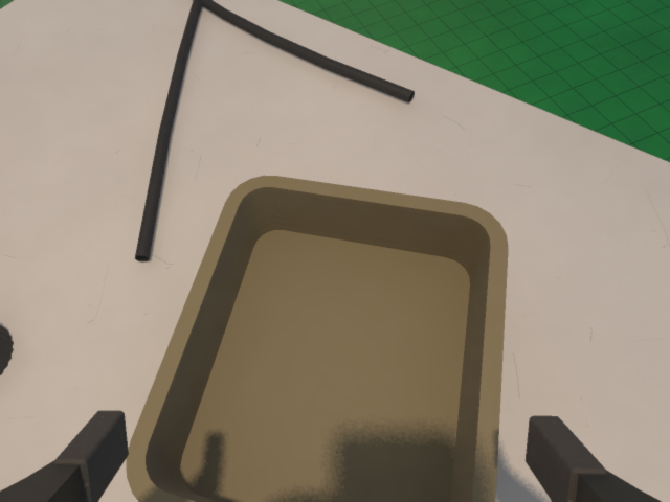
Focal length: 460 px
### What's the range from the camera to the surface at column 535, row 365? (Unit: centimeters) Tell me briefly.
Roughly 19.1 cm from the viewpoint.

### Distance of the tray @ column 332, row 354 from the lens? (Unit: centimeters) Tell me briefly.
19.2 cm.

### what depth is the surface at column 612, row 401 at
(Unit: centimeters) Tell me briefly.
Around 18.4 cm.

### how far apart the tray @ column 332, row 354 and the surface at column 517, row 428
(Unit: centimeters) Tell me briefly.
Approximately 7.5 cm.

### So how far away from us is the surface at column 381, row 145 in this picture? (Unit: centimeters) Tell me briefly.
About 25.0 cm.

